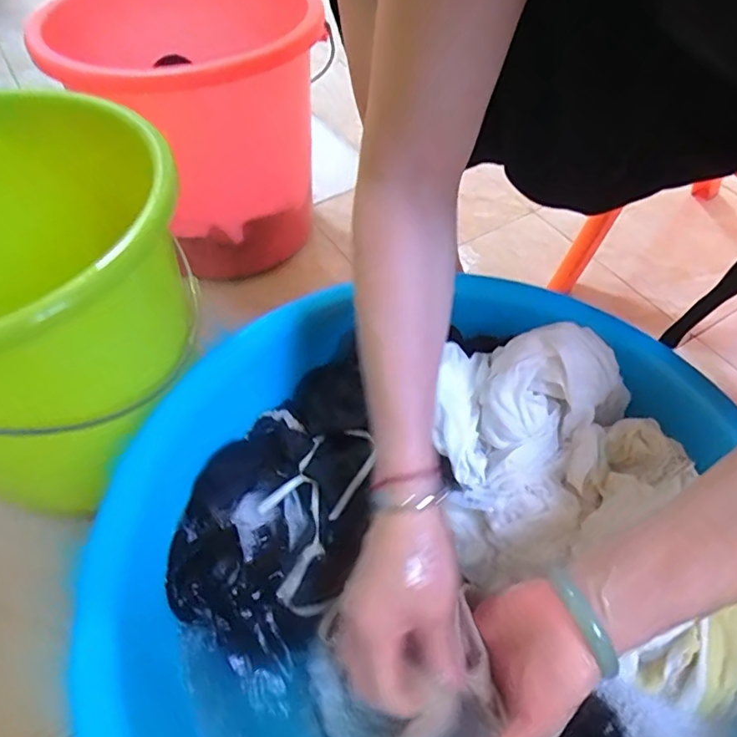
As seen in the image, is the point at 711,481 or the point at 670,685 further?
the point at 670,685

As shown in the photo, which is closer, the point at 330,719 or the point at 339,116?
the point at 330,719

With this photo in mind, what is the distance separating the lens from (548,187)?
0.521m

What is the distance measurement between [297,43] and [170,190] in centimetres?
27.4

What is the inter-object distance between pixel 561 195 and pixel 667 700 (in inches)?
16.49

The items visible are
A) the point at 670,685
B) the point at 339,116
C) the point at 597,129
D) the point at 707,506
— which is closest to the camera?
the point at 707,506

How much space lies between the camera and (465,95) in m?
0.306

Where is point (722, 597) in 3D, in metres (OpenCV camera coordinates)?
(0.190, 0.122, 0.297)

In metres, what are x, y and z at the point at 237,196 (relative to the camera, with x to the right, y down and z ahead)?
(-0.154, -0.203, 0.643)

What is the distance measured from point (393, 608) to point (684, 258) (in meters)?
0.758

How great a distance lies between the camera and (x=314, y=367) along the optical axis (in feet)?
1.730

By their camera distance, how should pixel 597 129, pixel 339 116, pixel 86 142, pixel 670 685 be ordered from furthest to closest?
pixel 339 116 → pixel 86 142 → pixel 597 129 → pixel 670 685

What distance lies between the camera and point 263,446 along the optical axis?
1.617ft

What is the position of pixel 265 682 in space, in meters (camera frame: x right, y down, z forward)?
(-0.077, 0.235, 0.422)

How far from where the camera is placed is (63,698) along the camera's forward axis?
475 mm

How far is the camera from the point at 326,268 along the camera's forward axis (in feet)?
2.587

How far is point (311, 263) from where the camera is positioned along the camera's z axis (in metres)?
0.780

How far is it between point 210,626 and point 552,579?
0.841 ft

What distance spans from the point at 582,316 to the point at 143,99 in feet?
1.507

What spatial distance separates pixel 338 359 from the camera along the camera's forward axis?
53.6cm

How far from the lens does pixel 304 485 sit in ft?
1.514

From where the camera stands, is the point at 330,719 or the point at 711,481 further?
the point at 330,719

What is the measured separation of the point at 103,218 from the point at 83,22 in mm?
216
